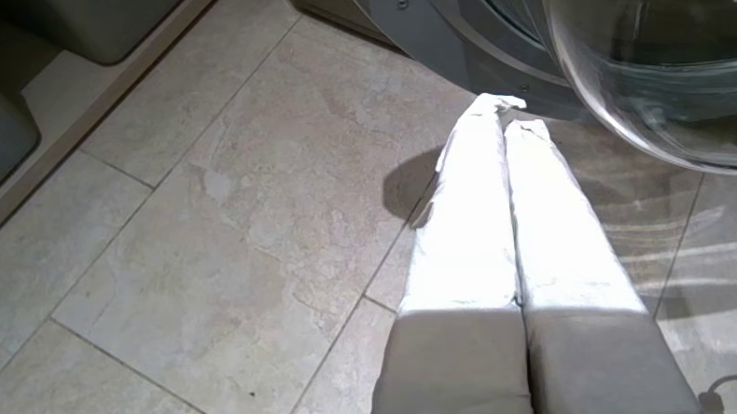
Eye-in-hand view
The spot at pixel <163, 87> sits 1000 millimetres from the camera.
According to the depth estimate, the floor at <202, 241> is 876 millimetres from the camera.
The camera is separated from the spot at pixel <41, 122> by 952 millimetres.
